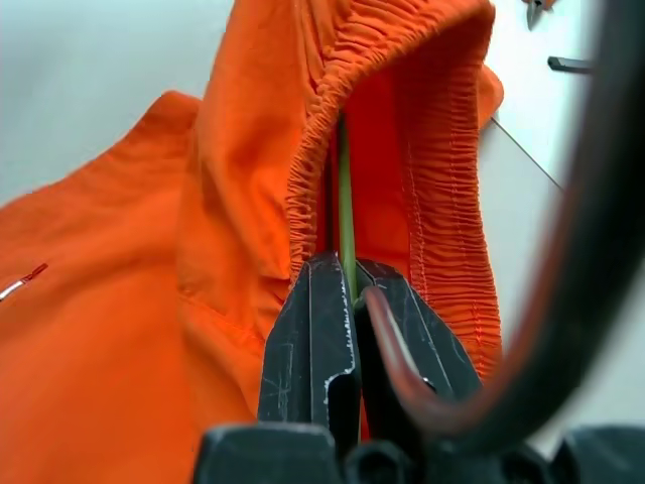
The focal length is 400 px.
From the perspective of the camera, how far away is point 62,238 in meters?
0.219

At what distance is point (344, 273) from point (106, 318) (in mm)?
166

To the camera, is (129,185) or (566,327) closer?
(566,327)

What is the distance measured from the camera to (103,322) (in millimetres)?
197

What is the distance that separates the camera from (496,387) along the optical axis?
60 mm

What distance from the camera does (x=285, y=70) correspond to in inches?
5.03

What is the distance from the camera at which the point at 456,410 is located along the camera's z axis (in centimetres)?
6.0

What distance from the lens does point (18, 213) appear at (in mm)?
223

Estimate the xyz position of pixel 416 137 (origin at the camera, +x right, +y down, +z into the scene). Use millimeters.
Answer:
(30, -31, 121)

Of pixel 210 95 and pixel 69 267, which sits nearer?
pixel 210 95

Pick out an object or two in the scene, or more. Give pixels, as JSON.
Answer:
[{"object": "hanger", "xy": [345, 192]}]

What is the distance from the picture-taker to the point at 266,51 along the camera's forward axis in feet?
0.428

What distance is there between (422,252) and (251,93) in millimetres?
76

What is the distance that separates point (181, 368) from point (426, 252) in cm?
13.3

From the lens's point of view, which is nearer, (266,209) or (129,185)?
(266,209)

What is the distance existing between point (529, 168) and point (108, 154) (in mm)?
298

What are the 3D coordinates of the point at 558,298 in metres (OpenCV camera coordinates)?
(0.032, 0.008, 0.053)

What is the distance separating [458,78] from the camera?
113 mm
